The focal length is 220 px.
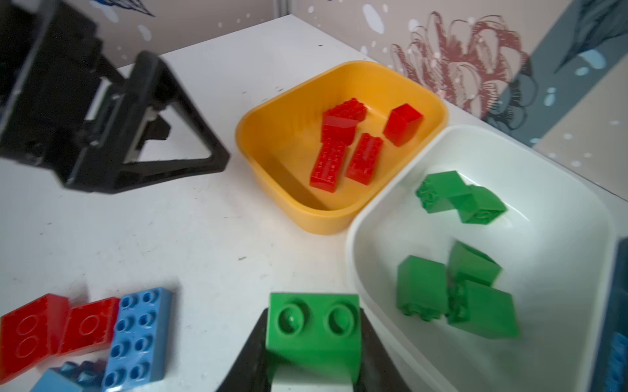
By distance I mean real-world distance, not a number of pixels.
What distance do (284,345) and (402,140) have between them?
0.296 metres

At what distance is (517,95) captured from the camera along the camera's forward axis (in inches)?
13.91

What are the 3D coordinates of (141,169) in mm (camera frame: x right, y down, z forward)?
(-90, -11, 115)

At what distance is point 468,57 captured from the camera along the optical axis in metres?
0.377

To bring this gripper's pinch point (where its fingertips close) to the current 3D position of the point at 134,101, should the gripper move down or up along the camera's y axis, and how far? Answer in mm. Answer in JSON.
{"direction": "up", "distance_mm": 89}

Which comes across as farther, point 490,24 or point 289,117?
point 490,24

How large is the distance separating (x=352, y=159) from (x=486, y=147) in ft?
0.512

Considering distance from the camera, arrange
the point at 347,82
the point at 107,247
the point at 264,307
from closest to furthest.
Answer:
the point at 264,307 < the point at 107,247 < the point at 347,82

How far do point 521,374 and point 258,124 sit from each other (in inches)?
12.34

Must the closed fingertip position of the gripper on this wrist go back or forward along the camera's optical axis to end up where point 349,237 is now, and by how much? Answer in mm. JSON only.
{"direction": "forward", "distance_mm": 80}

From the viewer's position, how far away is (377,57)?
1.616 feet

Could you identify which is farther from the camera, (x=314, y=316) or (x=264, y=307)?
(x=264, y=307)

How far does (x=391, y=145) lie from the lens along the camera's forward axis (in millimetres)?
319

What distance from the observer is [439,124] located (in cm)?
26.7

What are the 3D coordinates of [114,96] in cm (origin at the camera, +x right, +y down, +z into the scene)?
(-8.8, -4.0, 9.8)

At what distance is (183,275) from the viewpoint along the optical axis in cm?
21.7

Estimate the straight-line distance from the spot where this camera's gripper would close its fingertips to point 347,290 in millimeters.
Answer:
132

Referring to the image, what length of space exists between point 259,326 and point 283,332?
0.017 metres

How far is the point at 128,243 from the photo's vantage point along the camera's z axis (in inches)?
9.07

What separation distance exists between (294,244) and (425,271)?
0.420 ft

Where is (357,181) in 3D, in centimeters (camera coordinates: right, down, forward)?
(5.7, -1.3, 28.2)

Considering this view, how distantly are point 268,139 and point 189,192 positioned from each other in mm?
114

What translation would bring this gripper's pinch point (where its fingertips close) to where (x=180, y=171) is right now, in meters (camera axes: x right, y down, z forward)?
(-0.081, -0.063, 0.043)

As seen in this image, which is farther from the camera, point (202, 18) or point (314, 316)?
point (202, 18)

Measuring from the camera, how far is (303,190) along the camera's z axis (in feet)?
0.893

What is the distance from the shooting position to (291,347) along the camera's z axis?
66 mm

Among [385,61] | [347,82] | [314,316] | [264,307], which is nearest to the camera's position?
[314,316]
